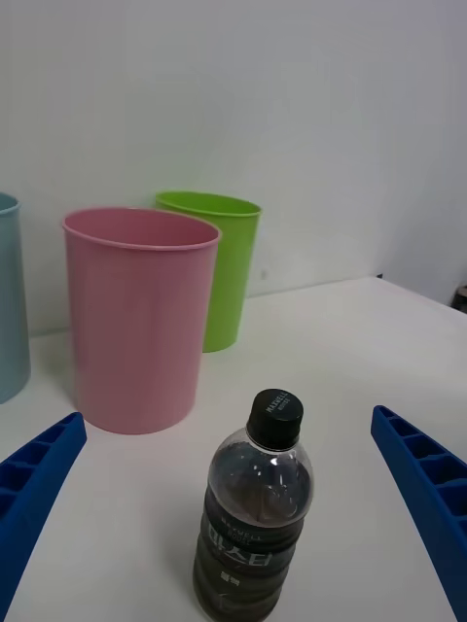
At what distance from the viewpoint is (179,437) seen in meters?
0.438

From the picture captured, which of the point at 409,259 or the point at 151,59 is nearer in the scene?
the point at 151,59

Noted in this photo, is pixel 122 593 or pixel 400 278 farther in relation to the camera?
pixel 400 278

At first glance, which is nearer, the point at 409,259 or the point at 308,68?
the point at 308,68

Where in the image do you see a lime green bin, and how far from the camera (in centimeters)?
(227, 267), 55.5 centimeters

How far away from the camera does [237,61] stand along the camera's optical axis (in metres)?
0.587

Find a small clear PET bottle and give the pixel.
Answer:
(253,505)

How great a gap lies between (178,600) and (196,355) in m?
0.230

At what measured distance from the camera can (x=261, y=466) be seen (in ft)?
0.736

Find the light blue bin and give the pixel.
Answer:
(11,296)

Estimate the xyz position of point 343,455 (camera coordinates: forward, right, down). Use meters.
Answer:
(0.442, 0.130, 0.165)

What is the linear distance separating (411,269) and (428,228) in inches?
5.08

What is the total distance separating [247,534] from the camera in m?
0.227

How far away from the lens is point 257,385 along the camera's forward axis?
54.7 centimetres

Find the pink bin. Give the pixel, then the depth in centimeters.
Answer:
[139,316], 36.8 centimeters

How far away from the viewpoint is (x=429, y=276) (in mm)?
1250

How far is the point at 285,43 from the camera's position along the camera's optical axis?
24.27 inches

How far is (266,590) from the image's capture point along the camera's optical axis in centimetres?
25.5

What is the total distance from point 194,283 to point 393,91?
71.5cm

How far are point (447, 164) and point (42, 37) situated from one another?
0.999m

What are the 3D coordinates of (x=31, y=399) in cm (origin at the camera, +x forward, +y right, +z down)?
(46.5, -24.5, 10.6)
